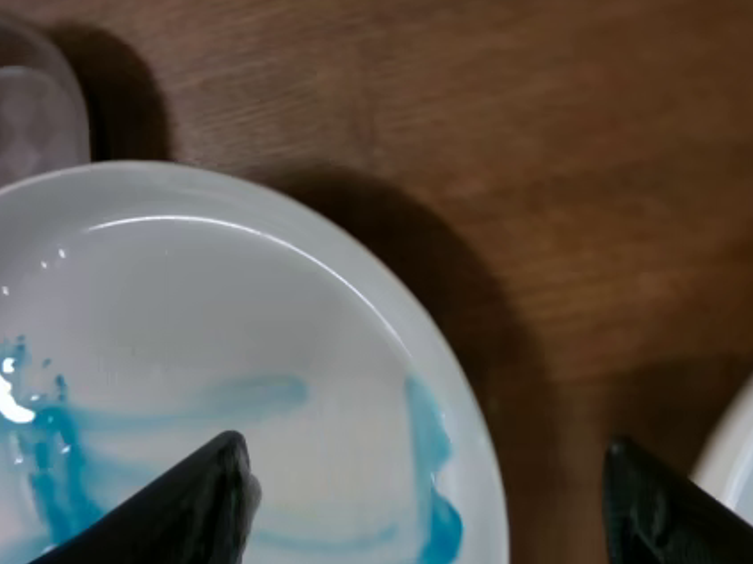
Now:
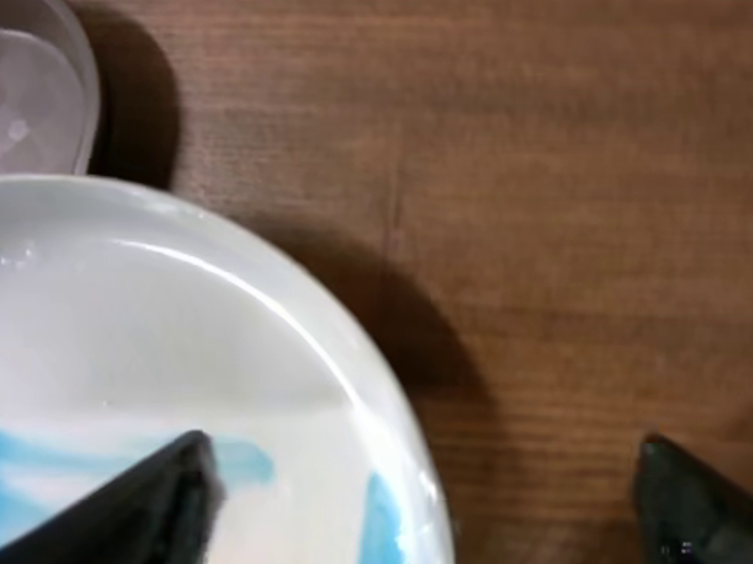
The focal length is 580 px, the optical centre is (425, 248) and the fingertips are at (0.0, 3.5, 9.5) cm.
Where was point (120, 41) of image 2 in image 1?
[93, 50]
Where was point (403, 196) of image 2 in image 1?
[373, 115]
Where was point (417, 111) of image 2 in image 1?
[367, 31]
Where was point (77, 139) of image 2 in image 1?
[77, 148]
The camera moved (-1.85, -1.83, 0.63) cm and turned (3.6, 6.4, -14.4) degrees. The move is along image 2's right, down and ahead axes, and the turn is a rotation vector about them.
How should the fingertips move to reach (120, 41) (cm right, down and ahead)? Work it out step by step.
In image 1: (93, 50)
Lens distortion: small
Corrected for the turn = (93, 50) rotated by (-3.6, -6.4, 14.4) degrees = (71, -10)
Parallax in y = -10 - 41 = -51 px
Pixels from centre = -10 - 248 = -258 px
Depth = (focal length * move down - pixels from centre * move ahead) / parallax = (580 * (-1.83) - (-258) * 0.63) / (-51) = (-1061.4 - (-162.54)) / (-51) = -898.86 / (-51) = 17.6 cm
Right of the camera ≈ -9.4 cm
Down from the camera ≈ -6.4 cm
Offset = (right, down, depth) - fingertips = (-9.4, -6.4, 17.6) - (0.0, 3.5, 9.5) = (-9.4, -9.9, 8.1) cm
Between the fingers? no
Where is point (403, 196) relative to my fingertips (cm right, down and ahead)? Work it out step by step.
In image 1: (373, 115)
Lens distortion: small
Corrected for the turn = (373, 115) rotated by (-3.6, -6.4, 14.4) degrees = (339, 134)
Parallax in x = 339 - 403 = -64 px
Pixels from centre = 339 - 425 = -86 px
Depth = (focal length * move right - pixels from centre * move ahead) / parallax = (580 * (-1.85) - (-86) * 0.63) / (-64) = (-1073 - (-54.18)) / (-64) = -1018.82 / (-64) = 15.9 cm
Right of the camera = (x - centre x) * depth / focal length = (403 - 425) * 15.9 / 580 = -0.6 cm
Down from the camera = (y - centre y) * depth / focal length = (196 - 248) * 15.9 / 580 = -1.4 cm
Offset = (right, down, depth) - fingertips = (-0.6, -1.4, 15.9) - (0.0, 3.5, 9.5) = (-0.6, -4.9, 6.4) cm
Between the fingers? no
